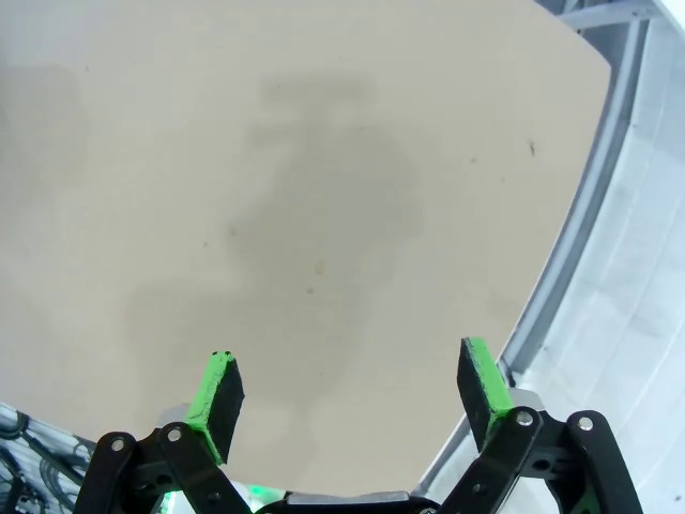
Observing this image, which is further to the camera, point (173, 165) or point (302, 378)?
point (302, 378)

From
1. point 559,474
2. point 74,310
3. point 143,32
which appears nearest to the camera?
point 559,474

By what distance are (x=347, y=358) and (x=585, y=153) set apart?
32.2 cm

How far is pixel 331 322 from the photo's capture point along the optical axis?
0.348 meters

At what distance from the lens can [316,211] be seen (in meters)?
0.312

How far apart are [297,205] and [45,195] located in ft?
0.744

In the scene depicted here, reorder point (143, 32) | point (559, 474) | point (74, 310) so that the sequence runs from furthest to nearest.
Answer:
point (74, 310) > point (143, 32) > point (559, 474)

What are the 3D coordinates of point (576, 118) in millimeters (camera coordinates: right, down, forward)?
(234, -147, 322)

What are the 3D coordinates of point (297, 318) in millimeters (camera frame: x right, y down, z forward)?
(-41, 48, 340)

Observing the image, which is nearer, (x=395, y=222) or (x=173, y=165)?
(x=173, y=165)

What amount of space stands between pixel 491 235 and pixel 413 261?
8.1 cm

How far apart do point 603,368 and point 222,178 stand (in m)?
1.347

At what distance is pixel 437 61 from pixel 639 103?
1407 millimetres

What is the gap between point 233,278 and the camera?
318 millimetres

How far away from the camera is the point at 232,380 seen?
12.7cm

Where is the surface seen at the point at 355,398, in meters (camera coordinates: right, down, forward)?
(0.013, 0.138, 0.382)

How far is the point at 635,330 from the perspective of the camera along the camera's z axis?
1024 millimetres

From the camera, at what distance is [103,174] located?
0.270 meters

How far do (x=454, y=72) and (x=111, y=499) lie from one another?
34.5 cm

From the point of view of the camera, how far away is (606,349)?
110.6 centimetres

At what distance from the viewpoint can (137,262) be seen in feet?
0.980

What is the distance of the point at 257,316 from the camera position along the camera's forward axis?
0.334 m

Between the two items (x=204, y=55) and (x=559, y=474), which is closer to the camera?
(x=559, y=474)
